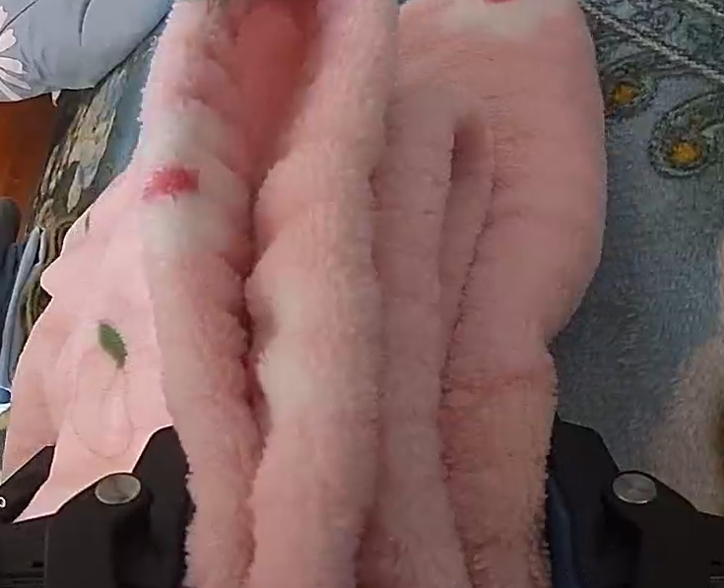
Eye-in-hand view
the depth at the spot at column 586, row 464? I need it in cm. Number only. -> 8.9
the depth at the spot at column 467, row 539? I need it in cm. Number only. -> 8.3
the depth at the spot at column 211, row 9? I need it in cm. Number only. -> 8.4
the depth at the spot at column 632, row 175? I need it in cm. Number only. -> 14.1
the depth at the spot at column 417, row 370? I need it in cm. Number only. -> 8.5
